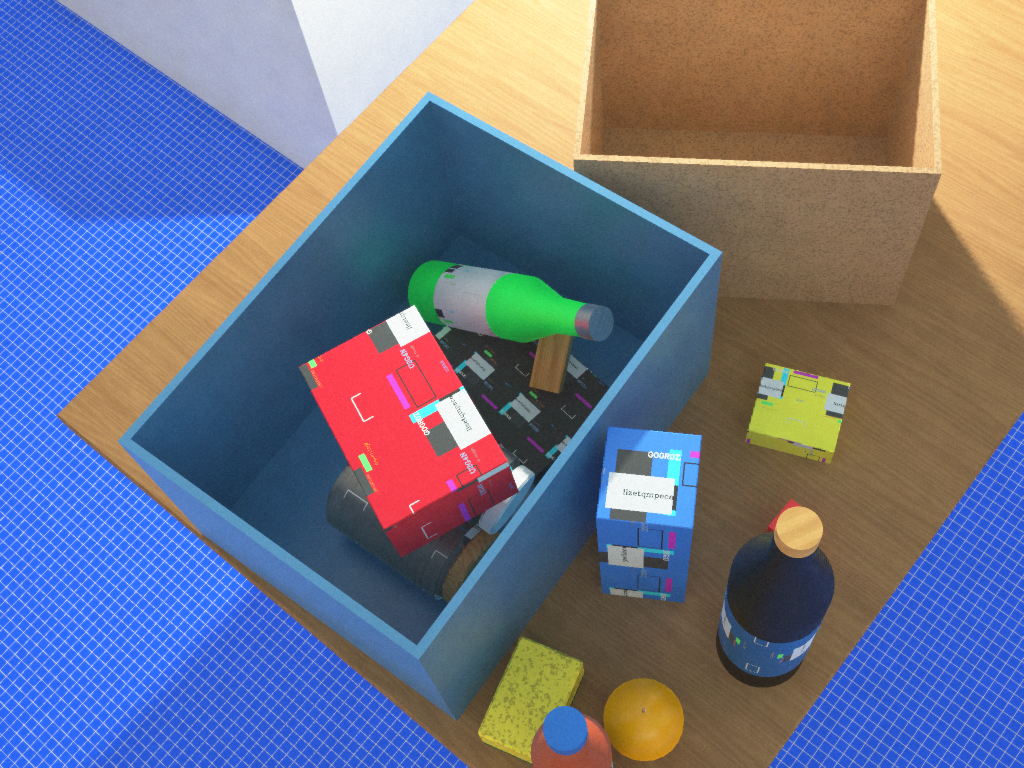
**Question:** i need the depth for the bottle @ (570, 741)
[mm]
**Answer:** 875 millimeters from the camera.

**Question:** the depth at the box @ (409, 431) (mm)?
**Answer:** Somewhere near 1010 millimeters.

**Question:** How far back from the lens is the spot at (318, 470) (mm)?
**Answer:** The spot at (318, 470) sits about 1226 millimeters away.

**Question:** How far does the spot at (62, 149) lie from the point of view of this shot (mm)?
**Answer:** I'd estimate 2408 millimeters.

**Question:** camera to the spot at (456, 110) longer than camera to the spot at (30, 205)? (yes/no)
**Answer:** No

